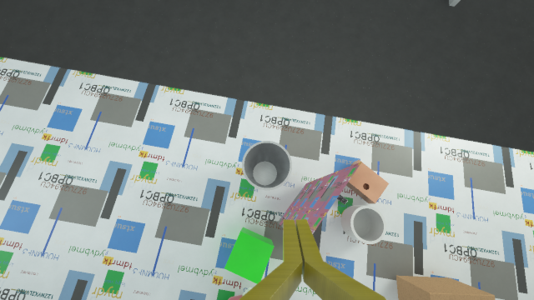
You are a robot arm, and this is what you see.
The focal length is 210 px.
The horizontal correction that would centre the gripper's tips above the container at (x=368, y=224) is 147 mm.
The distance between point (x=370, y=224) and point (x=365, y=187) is 63 mm.
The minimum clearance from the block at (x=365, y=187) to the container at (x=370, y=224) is 11 mm.
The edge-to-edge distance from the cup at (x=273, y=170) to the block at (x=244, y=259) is 65 mm.
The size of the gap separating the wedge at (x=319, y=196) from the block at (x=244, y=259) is 27 mm.
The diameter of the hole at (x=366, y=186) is 11 mm.
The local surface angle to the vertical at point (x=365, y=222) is 90 deg.
